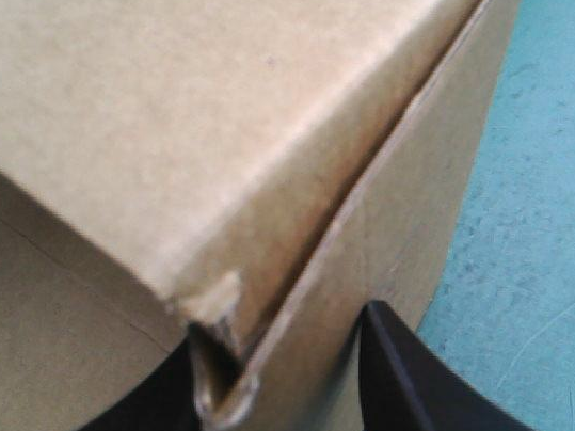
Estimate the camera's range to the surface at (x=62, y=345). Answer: That's 27.0 cm.
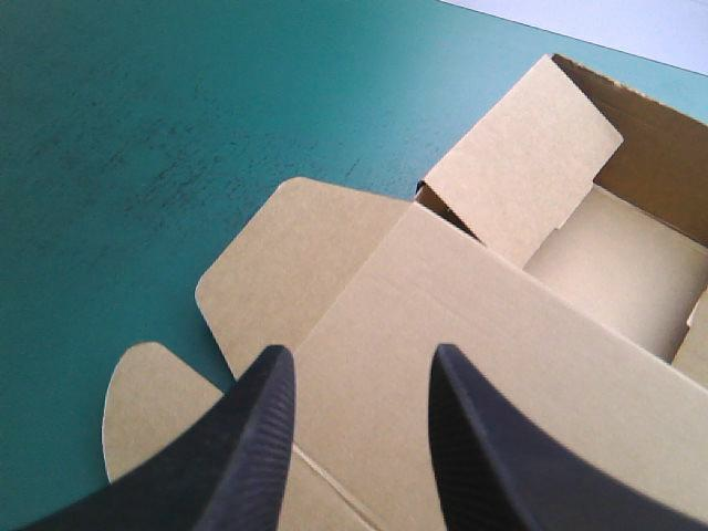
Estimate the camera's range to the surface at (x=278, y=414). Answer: That's 10.0 cm.
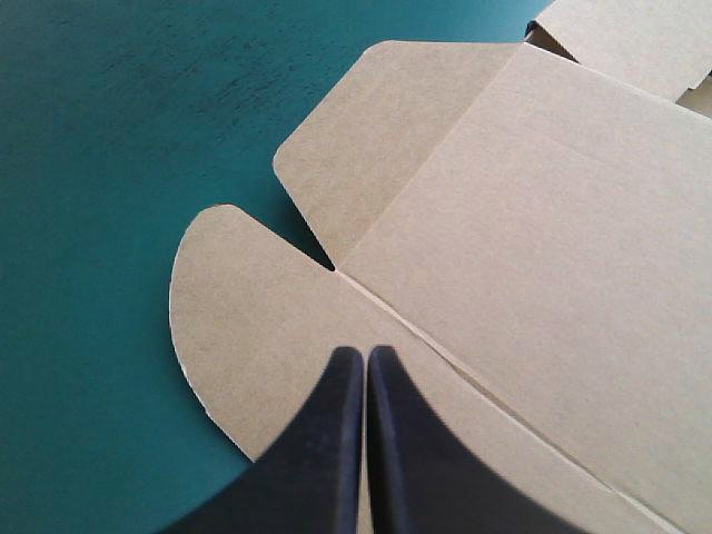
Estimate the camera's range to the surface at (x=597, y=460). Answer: That's 24.8 cm.
